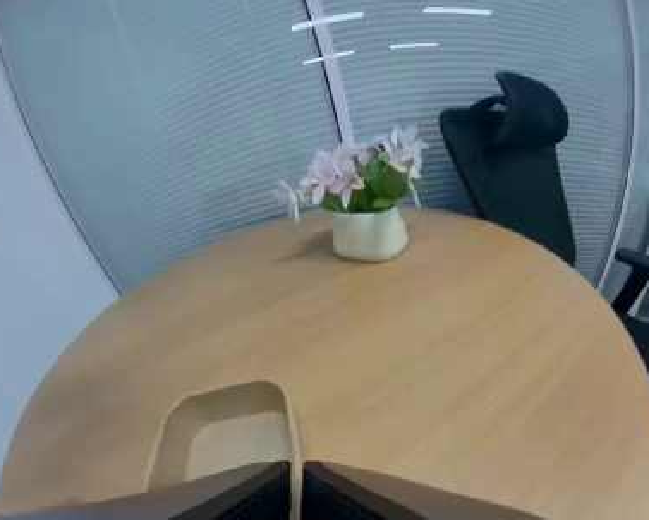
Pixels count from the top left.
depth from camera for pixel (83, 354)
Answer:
It's 33.8 centimetres away.
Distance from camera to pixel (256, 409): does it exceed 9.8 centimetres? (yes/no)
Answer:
Yes
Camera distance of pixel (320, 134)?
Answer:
I'd say 64.2 centimetres.
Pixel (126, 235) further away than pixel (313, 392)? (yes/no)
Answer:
Yes
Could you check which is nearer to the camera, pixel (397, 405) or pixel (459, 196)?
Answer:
Pixel (397, 405) is closest.
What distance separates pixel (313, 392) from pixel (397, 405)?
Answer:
7.8 centimetres or so.
